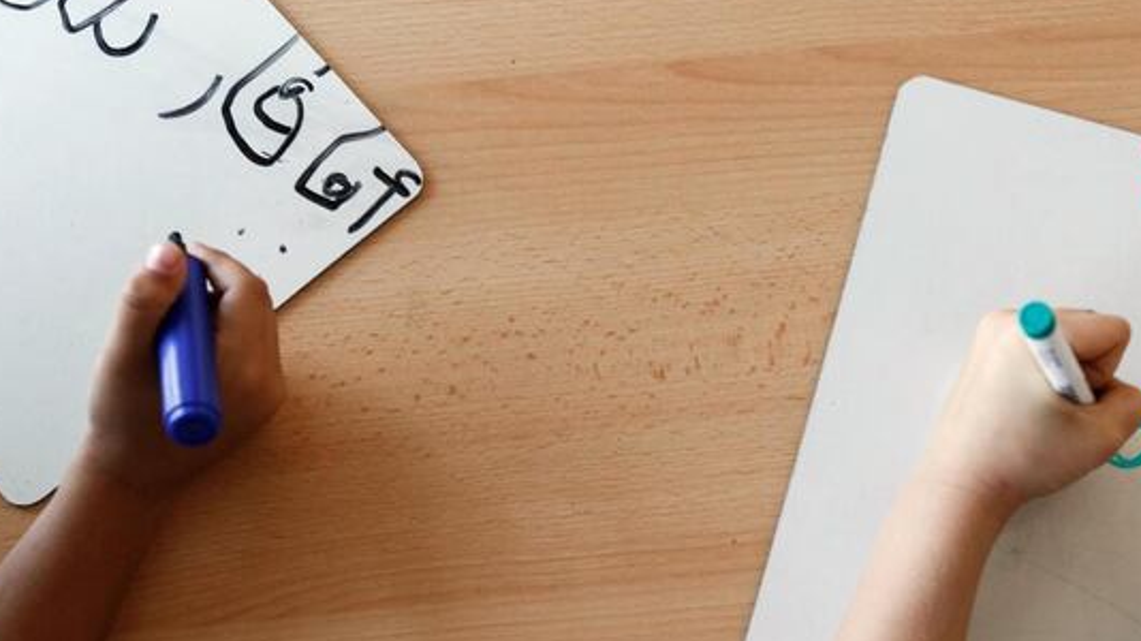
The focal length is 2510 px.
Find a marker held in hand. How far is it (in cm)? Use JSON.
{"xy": [189, 360], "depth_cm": 121.9}
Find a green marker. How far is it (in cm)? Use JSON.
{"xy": [1054, 353], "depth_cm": 120.4}
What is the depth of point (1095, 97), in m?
1.329
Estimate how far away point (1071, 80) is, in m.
1.331
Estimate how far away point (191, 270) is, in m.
1.254
